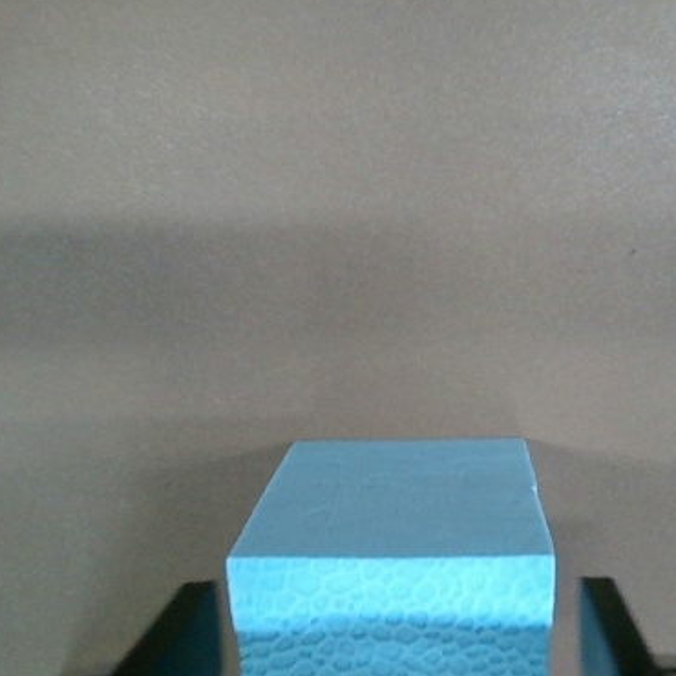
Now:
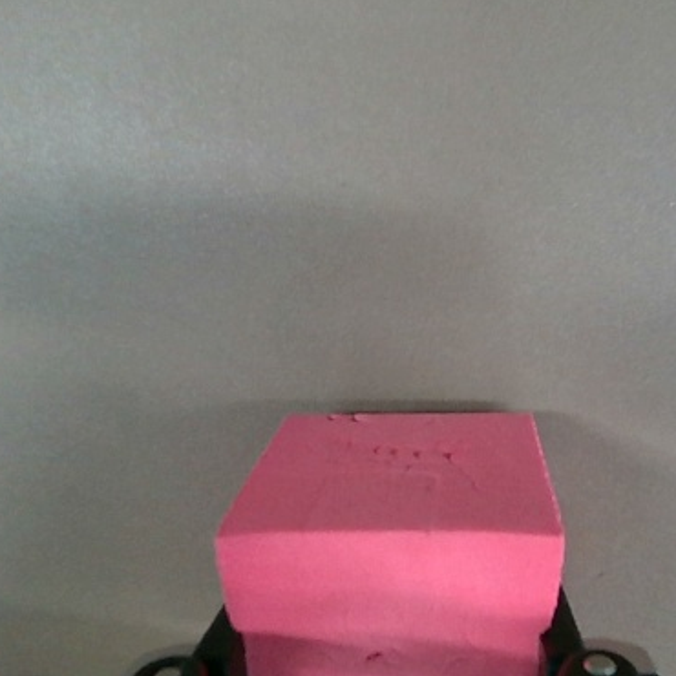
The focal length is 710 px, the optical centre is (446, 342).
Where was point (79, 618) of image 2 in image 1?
[48, 424]
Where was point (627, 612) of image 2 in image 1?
[669, 293]
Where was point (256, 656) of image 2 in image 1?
on the gripper
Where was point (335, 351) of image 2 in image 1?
[284, 37]
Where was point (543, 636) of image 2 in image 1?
on the gripper
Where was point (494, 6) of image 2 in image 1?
out of view
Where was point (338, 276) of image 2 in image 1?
out of view
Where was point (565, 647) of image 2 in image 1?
on the gripper
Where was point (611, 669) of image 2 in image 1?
on the gripper
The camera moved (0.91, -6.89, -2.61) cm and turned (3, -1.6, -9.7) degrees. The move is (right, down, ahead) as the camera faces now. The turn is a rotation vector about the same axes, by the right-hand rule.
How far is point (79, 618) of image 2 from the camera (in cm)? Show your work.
In image 1: (48, 424)
Lens distortion: small
With the camera's turn undone = (48, 424) rotated by (-3, 1.6, 9.7) degrees = (61, 394)
Disparity in y = 394 - 618 = -224 px
Pixels from centre = 394 - 342 = 52 px
Depth = (focal length × move down - pixels from centre × move ahead) / disparity = (710 × (-6.89) - 52 × (-2.61)) / (-224) = (-4891.9 - (-135.72)) / (-224) = -4756.18 / (-224) = 21.2 cm
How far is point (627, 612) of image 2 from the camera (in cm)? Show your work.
In image 1: (669, 293)
Lens distortion: small
With the camera's turn undone = (669, 293) rotated by (-3, 1.6, 9.7) degrees = (693, 370)
Disparity in y = 370 - 612 = -242 px
Pixels from centre = 370 - 342 = 28 px
Depth = (focal length × move down - pixels from centre × move ahead) / disparity = (710 × (-6.89) - 28 × (-2.61)) / (-242) = (-4891.9 - (-73.08)) / (-242) = -4818.82 / (-242) = 19.9 cm
